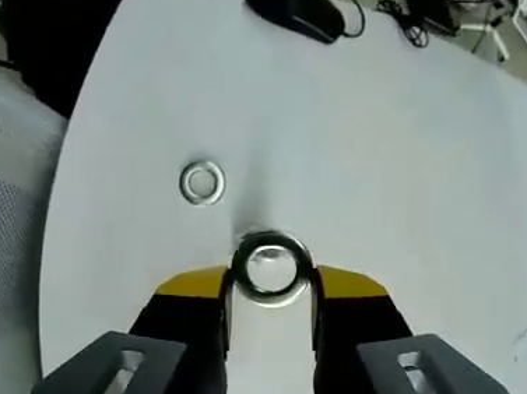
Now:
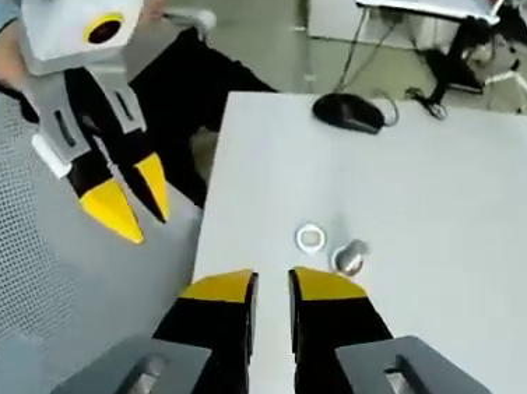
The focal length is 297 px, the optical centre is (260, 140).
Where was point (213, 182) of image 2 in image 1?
[87, 81]
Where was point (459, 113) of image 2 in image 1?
[438, 46]
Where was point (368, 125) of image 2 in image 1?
[321, 30]
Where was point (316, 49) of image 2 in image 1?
out of view
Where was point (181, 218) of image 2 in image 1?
[30, 133]
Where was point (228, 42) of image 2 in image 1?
out of view
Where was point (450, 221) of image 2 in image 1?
[409, 188]
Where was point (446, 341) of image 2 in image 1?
hidden
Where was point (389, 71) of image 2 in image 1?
out of view
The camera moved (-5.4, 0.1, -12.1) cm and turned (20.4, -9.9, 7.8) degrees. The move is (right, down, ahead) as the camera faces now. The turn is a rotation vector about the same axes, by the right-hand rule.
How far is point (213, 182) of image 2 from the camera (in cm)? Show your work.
Same point in image 1: (87, 81)
Lens distortion: too large to triangulate
Depth ~ 38.0 cm
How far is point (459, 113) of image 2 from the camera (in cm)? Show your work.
Same point in image 1: (438, 46)
Lens distortion: too large to triangulate
Depth ~ 45.9 cm
